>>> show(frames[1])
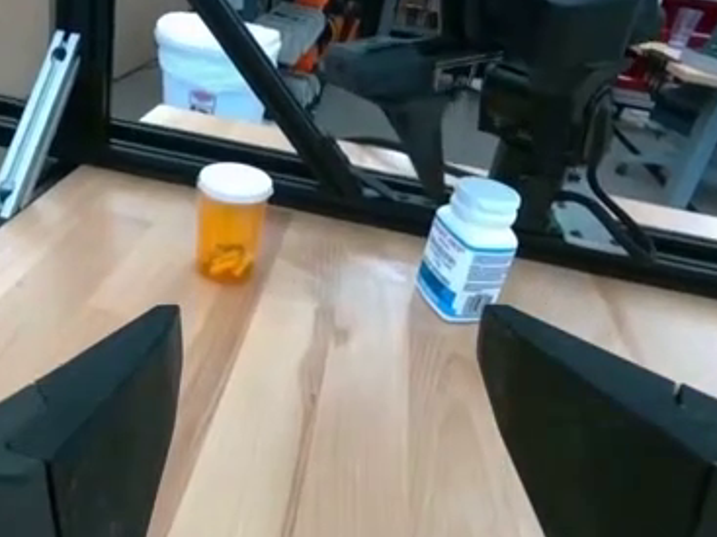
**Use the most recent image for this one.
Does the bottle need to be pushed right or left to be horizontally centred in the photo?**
Left.

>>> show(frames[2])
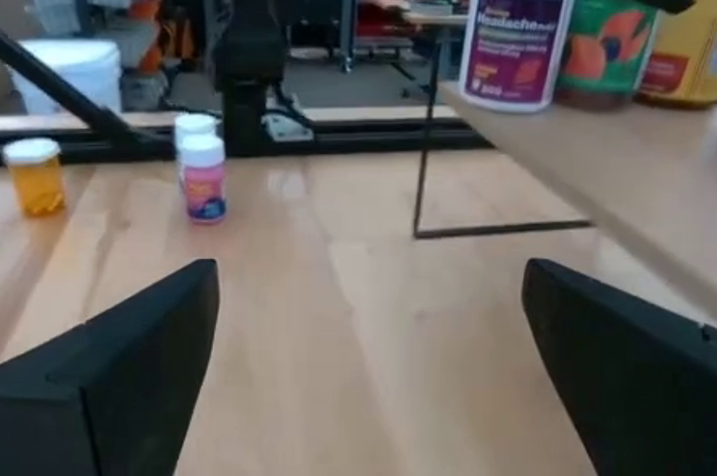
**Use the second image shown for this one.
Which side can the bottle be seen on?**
Left.

